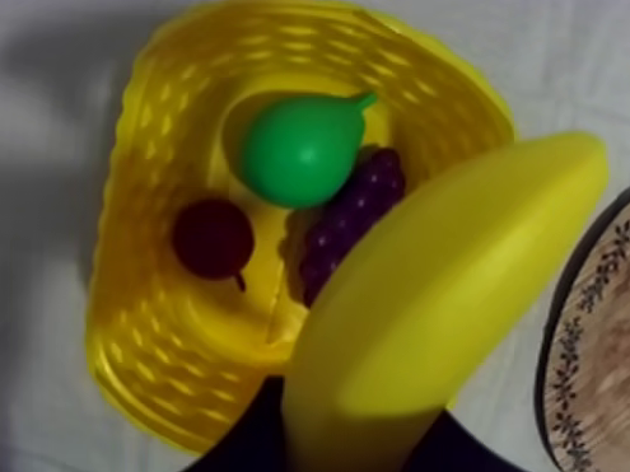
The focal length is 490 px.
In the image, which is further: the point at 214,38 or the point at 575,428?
the point at 575,428

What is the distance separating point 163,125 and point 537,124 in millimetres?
245

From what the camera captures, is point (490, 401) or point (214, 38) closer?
point (214, 38)

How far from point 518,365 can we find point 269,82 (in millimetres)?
271

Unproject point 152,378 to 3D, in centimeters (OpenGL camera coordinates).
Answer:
(-8.9, -7.7, -25.1)

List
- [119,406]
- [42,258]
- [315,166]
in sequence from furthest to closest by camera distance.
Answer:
[42,258]
[315,166]
[119,406]

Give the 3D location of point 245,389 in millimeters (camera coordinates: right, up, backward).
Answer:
(-43, -94, -290)

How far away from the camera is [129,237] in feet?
0.80

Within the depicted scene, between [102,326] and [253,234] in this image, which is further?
[253,234]

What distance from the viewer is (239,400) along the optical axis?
28.0cm

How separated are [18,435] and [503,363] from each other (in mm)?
407

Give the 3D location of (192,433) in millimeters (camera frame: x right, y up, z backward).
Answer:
(-65, -104, -241)

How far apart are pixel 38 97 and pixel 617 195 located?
0.43 m

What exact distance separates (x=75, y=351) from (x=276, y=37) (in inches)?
10.46

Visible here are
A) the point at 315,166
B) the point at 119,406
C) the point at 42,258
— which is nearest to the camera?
the point at 119,406

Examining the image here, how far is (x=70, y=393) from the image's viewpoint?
0.34m

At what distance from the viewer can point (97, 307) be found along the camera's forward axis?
0.22 metres

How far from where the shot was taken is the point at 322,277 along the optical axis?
29.1 centimetres

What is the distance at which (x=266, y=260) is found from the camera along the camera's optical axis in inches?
12.50

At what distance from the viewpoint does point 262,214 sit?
1.032 feet

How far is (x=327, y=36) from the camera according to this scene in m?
0.24

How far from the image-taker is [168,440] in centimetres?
22.8

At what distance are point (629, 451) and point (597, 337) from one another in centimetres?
13.2
